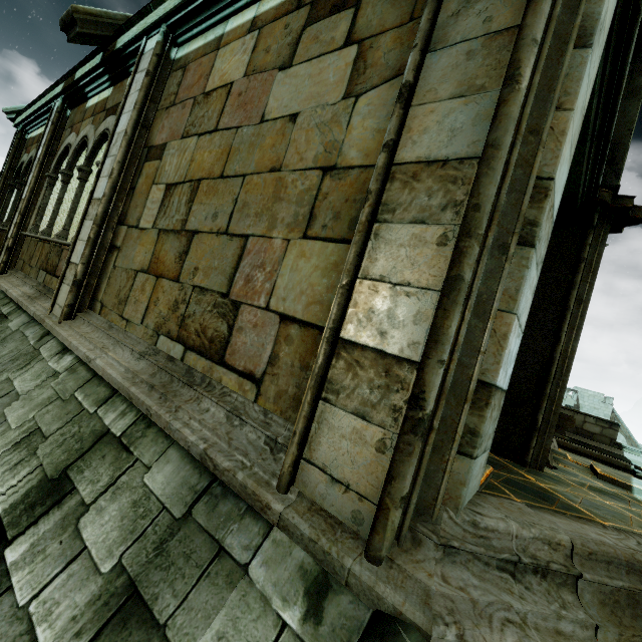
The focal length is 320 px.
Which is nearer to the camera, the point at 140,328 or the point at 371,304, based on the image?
the point at 371,304

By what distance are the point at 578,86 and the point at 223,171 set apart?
8.05 ft

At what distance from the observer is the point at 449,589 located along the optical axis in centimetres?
116

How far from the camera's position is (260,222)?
2.38 m

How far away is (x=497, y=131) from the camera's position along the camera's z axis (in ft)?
4.36

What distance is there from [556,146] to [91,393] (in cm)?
333

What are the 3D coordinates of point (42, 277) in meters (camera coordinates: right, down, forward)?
(-4.53, -0.71, 5.22)

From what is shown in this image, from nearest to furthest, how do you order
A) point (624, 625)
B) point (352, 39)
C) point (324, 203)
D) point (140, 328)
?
1. point (624, 625)
2. point (324, 203)
3. point (352, 39)
4. point (140, 328)

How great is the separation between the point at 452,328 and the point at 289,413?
104 centimetres

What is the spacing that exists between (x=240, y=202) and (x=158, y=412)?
5.52ft

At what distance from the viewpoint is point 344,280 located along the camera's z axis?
1.60m

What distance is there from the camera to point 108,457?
2010 mm

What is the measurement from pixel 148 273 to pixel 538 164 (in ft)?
10.5

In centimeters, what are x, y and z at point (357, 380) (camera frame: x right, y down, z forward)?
(17, 28, 148)

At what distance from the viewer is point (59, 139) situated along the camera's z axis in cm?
657

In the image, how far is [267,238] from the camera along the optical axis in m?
2.29

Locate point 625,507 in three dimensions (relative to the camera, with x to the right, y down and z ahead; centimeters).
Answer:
(367, 224, 387)

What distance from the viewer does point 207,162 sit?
9.88 ft

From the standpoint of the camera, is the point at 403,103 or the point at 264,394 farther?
the point at 264,394

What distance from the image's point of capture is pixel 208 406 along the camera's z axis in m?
2.16

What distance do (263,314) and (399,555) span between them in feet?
4.87

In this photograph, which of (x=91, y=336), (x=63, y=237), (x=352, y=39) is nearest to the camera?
(x=352, y=39)
